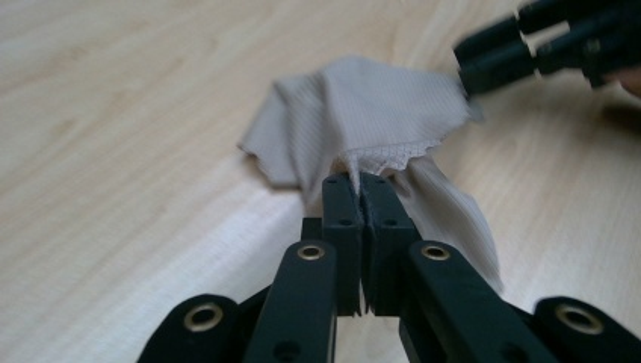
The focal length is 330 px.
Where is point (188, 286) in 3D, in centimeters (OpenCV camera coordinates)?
(-6.4, 5.1, 15.8)

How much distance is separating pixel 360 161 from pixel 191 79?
0.154 metres

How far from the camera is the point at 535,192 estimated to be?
202 mm

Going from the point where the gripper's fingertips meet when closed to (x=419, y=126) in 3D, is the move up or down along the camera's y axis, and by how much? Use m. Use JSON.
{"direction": "up", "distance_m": 0.040}

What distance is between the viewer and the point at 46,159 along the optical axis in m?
0.191

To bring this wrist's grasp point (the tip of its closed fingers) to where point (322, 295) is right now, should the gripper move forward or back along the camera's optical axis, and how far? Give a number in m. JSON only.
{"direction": "back", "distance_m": 0.053}

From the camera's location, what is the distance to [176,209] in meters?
0.180

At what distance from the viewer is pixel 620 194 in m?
0.206

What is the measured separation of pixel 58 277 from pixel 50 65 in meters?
0.165

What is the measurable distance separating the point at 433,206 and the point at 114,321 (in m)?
0.162

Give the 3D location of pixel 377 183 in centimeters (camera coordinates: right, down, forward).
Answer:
(1.9, 0.1, 10.9)

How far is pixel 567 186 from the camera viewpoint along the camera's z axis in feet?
0.675

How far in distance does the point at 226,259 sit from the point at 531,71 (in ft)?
0.677

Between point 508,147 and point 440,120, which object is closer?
point 440,120

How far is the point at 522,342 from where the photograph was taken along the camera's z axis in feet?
0.161

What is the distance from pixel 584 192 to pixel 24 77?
0.379 metres

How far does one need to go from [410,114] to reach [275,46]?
0.129 m

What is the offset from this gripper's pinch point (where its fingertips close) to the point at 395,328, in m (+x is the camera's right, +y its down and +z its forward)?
(0.025, 0.062, 0.040)

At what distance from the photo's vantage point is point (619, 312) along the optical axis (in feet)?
0.543

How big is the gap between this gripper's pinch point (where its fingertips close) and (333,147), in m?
0.066

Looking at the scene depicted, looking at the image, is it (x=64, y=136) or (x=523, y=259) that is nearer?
(x=523, y=259)

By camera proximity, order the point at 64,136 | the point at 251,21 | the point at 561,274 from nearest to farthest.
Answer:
the point at 561,274
the point at 64,136
the point at 251,21

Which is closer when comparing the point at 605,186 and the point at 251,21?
the point at 605,186

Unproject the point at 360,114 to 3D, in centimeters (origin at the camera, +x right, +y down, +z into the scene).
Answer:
(2.2, -3.7, 18.2)

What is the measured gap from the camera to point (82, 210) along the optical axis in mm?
175

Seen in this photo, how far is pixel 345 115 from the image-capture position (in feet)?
0.585

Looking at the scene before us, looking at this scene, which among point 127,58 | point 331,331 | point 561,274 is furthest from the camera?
point 127,58
